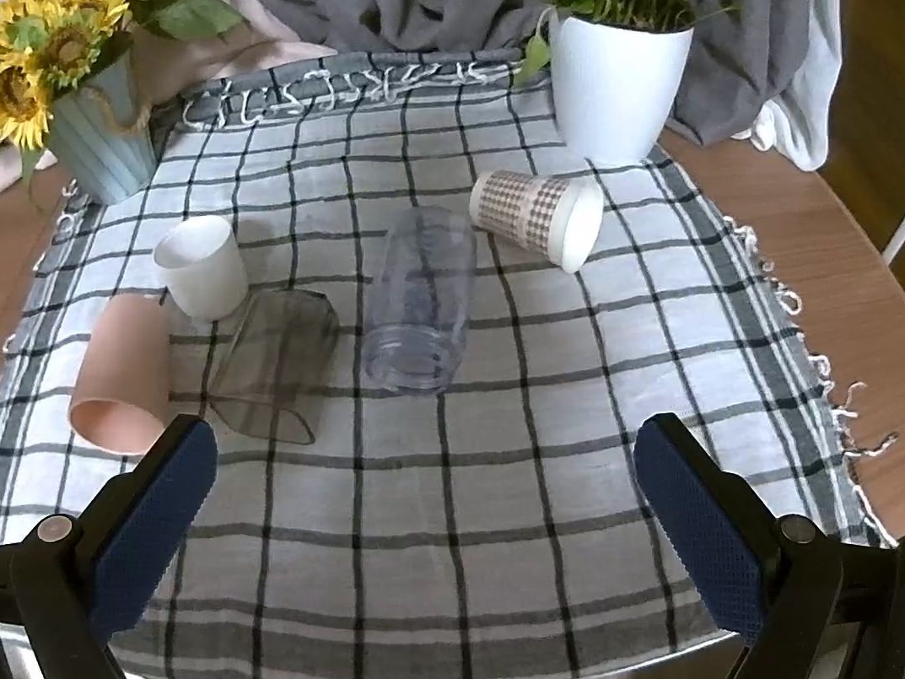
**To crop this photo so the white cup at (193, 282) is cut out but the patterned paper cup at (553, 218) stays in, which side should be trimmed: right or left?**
left

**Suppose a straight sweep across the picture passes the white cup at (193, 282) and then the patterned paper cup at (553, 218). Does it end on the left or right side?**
right

